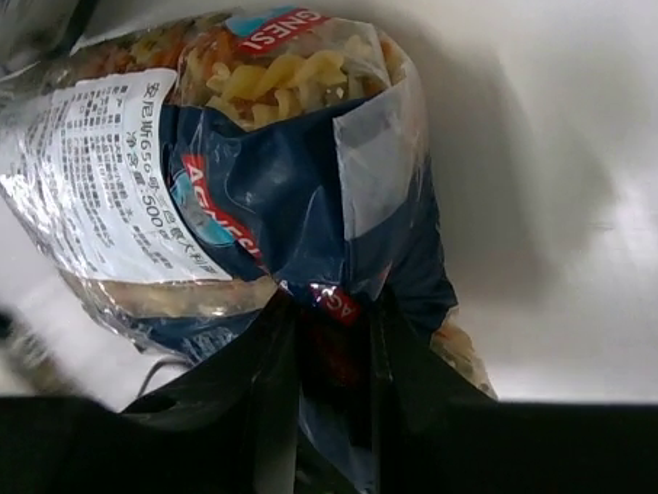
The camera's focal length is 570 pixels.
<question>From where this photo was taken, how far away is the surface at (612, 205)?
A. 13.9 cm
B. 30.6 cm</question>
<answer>A</answer>
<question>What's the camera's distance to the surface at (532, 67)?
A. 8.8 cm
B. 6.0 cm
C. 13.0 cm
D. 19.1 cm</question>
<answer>C</answer>
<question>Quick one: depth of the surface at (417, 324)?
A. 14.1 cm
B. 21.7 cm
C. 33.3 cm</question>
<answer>A</answer>
